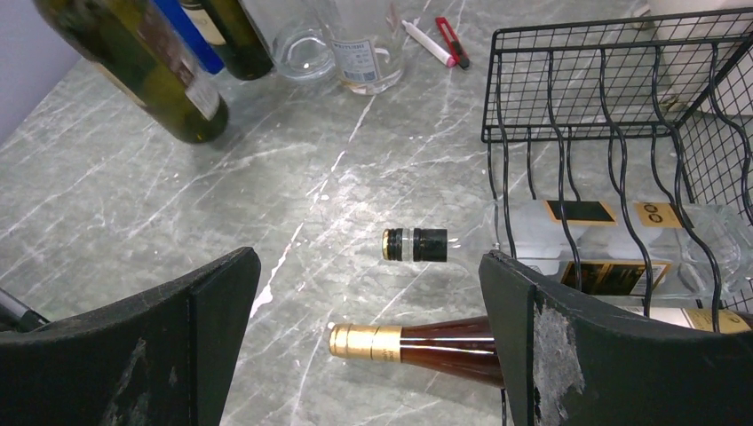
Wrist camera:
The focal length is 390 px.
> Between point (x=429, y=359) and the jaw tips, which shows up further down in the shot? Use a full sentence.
Point (x=429, y=359) is further down in the shot.
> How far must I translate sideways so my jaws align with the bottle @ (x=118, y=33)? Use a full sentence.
The lateral offset of the bottle @ (x=118, y=33) from the gripper fingertips is 235 millimetres left.
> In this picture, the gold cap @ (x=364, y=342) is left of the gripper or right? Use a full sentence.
With the gripper as reference, the gold cap @ (x=364, y=342) sits to the left.
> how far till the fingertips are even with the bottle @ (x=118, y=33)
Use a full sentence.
Counting only the direction the gripper points, the bottle @ (x=118, y=33) is ahead of the jaw tips by 262 millimetres.
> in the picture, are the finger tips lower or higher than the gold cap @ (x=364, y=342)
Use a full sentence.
The finger tips are higher in the picture.
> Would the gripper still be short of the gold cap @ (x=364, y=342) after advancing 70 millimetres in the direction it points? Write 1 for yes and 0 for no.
0
